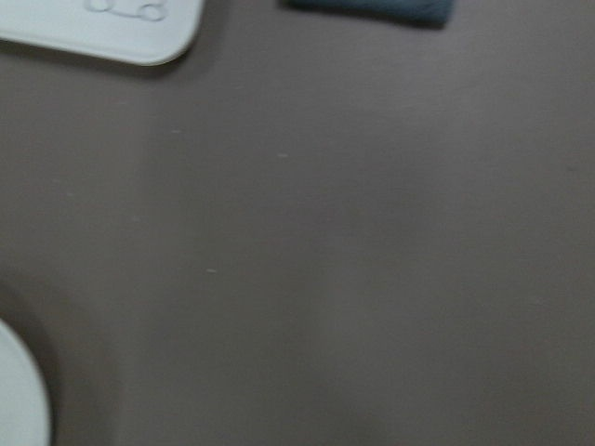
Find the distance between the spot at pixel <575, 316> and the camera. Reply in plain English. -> The distance between the lens and the spot at pixel <575, 316> is 11.3 inches.
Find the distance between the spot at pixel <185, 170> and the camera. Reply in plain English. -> The distance between the lens and the spot at pixel <185, 170> is 12.1 inches.
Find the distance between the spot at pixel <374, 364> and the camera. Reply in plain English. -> The distance between the lens and the spot at pixel <374, 364> is 11.6 inches.
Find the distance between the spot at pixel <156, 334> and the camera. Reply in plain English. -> The distance between the lens and the spot at pixel <156, 334> is 12.0 inches.
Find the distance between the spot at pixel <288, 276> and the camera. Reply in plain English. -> The distance between the lens and the spot at pixel <288, 276> is 11.8 inches.
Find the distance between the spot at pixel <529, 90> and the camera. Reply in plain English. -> The distance between the lens and the spot at pixel <529, 90> is 11.6 inches.
